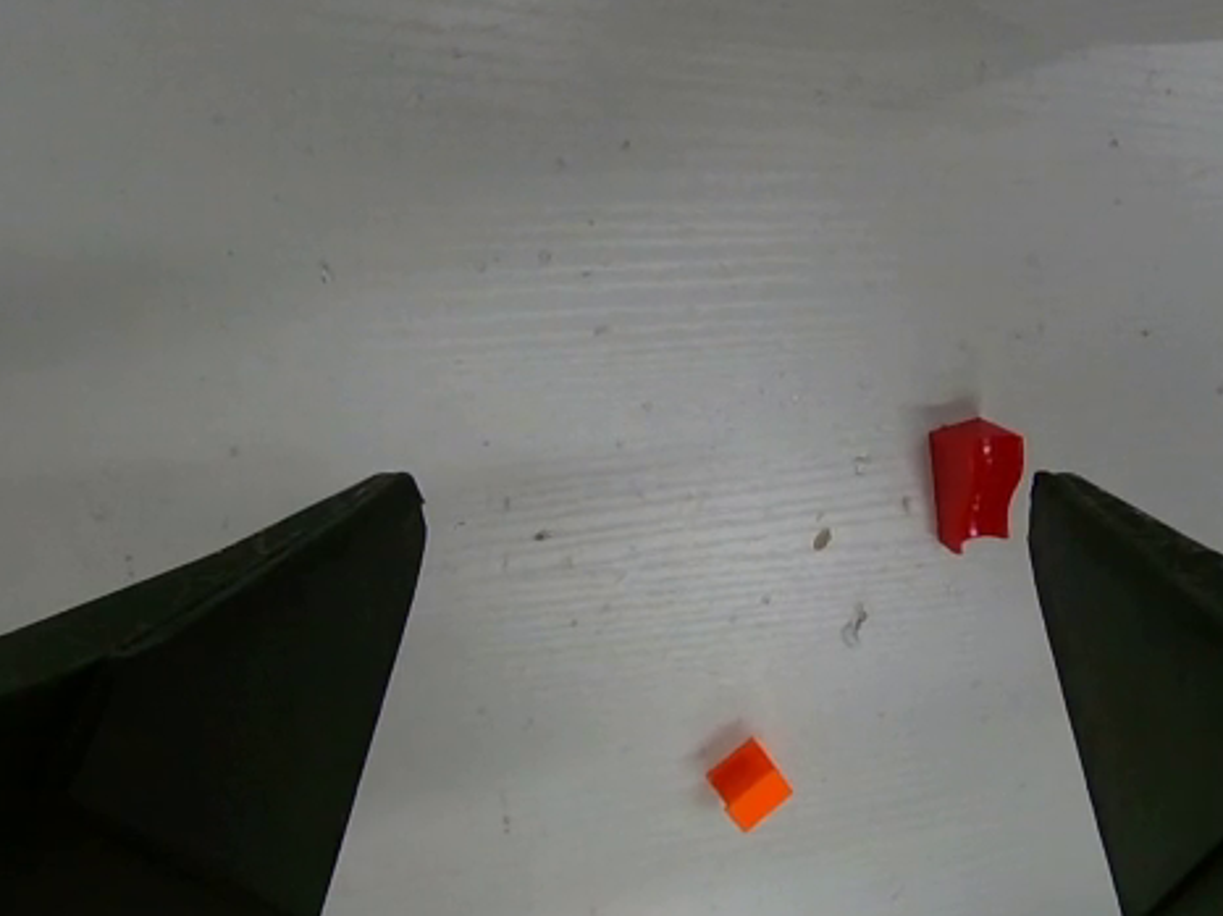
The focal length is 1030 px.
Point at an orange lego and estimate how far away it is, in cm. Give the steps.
Position in the image: (746, 783)
Edge pixels: (727, 754), (770, 814)
Size in pixels = sqrt((770 - 727)**2 + (814 - 754)**2) = 74 px
Real size ~ 1.8 cm
Depth = focal length * real size / size in pixels = 1030 * 1.8 / 74 = 25.1 cm
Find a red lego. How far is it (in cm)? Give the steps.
Position in the image: (974, 484)
Edge pixels: (973, 418), (984, 535)
Size in pixels = sqrt((984 - 973)**2 + (535 - 418)**2) = 118 px
Real size ~ 3.0 cm
Depth = focal length * real size / size in pixels = 1030 * 3.0 / 118 = 26.2 cm
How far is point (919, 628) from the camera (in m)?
0.277
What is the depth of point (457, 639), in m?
0.232
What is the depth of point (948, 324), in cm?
26.0
